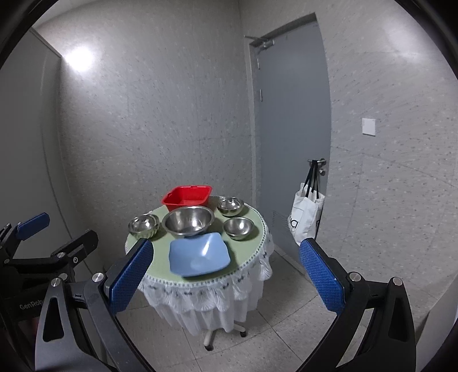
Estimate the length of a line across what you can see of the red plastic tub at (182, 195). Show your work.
True span ≈ 25.5 cm
Opposite edges: (161, 200), (210, 193)
Apparent span = sqrt((210 - 161)^2 + (200 - 193)^2) = 49 px
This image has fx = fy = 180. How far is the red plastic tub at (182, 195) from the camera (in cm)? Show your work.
Distance from the camera = focal length * true span / apparent span = 180 * 25.5 / 49 = 93.7 cm
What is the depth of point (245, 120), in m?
1.614
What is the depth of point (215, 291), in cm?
45.9
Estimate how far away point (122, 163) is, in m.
1.266
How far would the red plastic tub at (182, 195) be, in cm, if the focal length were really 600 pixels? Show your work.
Distance from the camera = focal length * true span / apparent span = 600 * 25.5 / 49 = 312.2 cm
